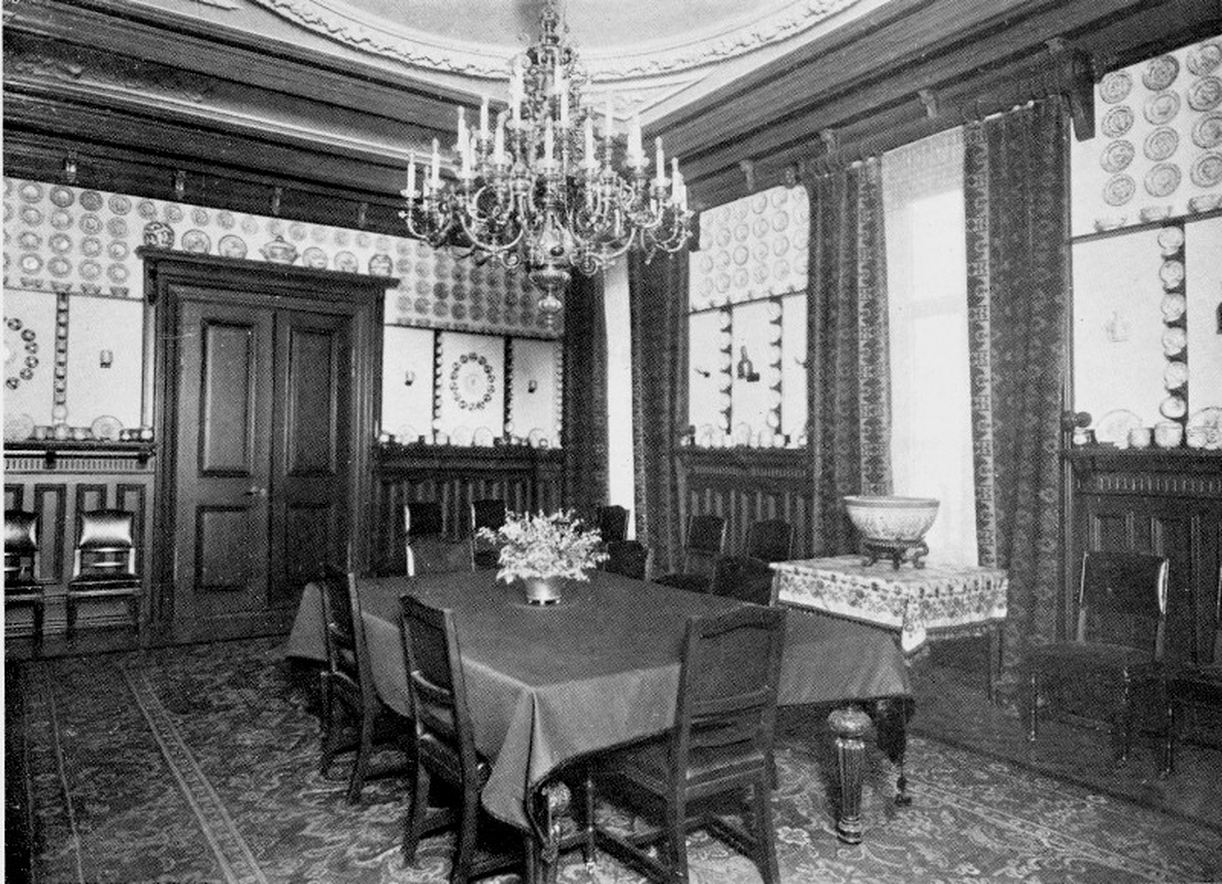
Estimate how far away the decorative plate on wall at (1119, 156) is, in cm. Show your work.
Edges: (1100, 156), (1134, 156)
Actual size ≈ 18.5 cm
Size in pixels = 1134 - 1100 = 34 px
Focal length ≈ 930 px
Depth = focal length × actual size / size in pixels = 930 × 18.5 / 34 = 506.0 cm
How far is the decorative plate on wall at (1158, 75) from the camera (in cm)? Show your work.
Edges: (1142, 72), (1179, 72)
Actual size ≈ 19.1 cm
Size in pixels = 1179 - 1142 = 37 px
Depth = focal length × actual size / size in pixels = 930 × 19.1 / 37 = 480.1 cm
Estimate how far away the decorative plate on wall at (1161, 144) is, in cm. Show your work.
Edges: (1142, 144), (1178, 144)
Actual size ≈ 18.8 cm
Size in pixels = 1178 - 1142 = 36 px
Depth = focal length × actual size / size in pixels = 930 × 18.8 / 36 = 485.7 cm
